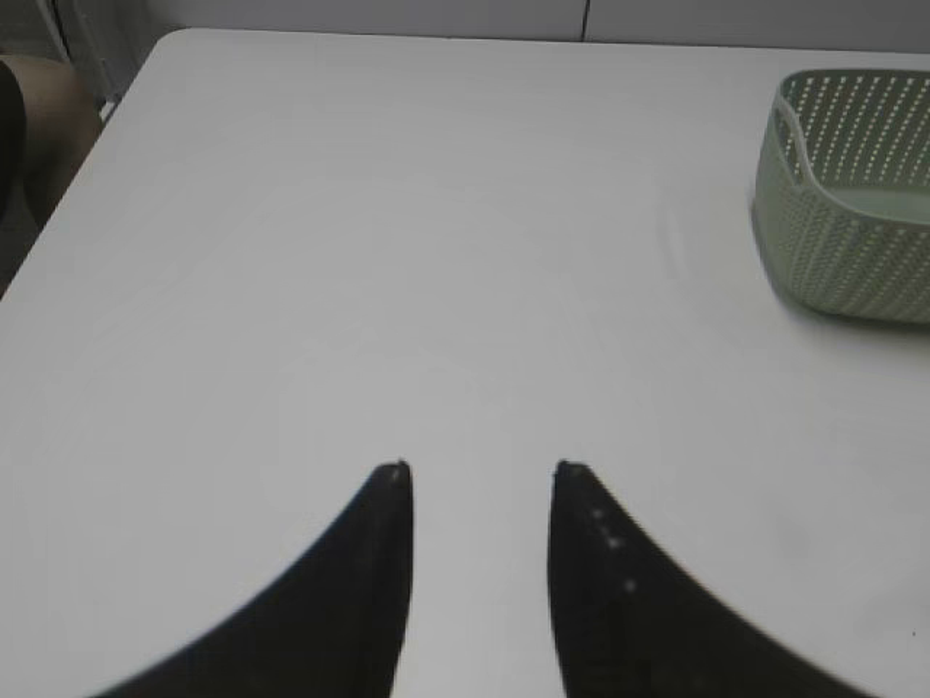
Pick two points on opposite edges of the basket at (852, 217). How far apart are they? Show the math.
True span: about 16.6 cm
Edges: (841, 70), (841, 317)
Span in pixels = 317 - 70 = 247 px
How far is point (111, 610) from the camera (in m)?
0.326
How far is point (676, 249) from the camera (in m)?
0.502
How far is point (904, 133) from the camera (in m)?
0.499
